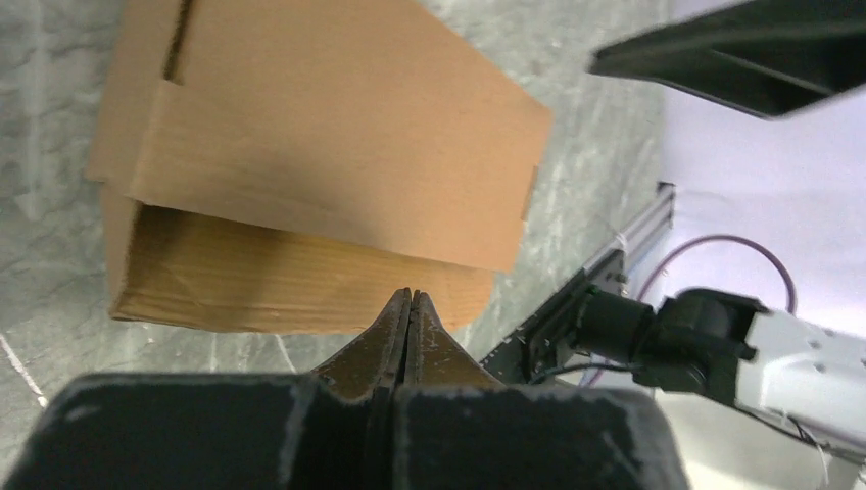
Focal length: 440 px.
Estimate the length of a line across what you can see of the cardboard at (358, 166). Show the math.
Physical size ≈ 18.6 cm
Opposite edges: (89, 166), (534, 166)
Apparent size = 534 - 89 = 445 px
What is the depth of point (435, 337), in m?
0.100
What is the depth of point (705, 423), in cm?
87.0
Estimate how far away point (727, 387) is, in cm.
33.2
